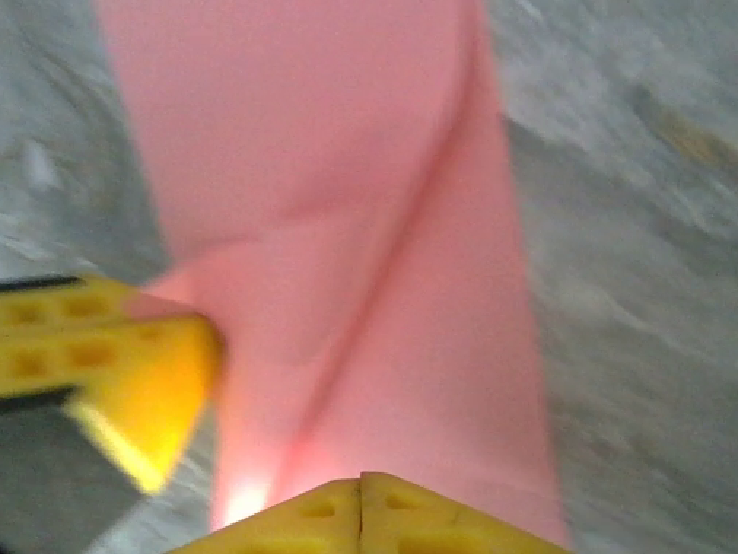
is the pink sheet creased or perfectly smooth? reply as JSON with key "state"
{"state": "creased"}
Measure how far the paper at (309,114) and point (250,16) are from each other. Answer in millimeters.
approx. 24 millimeters
Not the pixel distance, the real one: how far is point (130,143) from point (703,503)? Answer in millimeters.
approx. 150 millimeters
depth of the paper at (309,114)
Answer in millimeters.
approx. 110 millimeters
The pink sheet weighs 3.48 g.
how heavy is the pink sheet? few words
3.48 g
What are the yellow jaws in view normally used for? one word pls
Gripping
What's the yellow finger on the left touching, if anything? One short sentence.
It seems to be touching the left edge of the pink sheet.
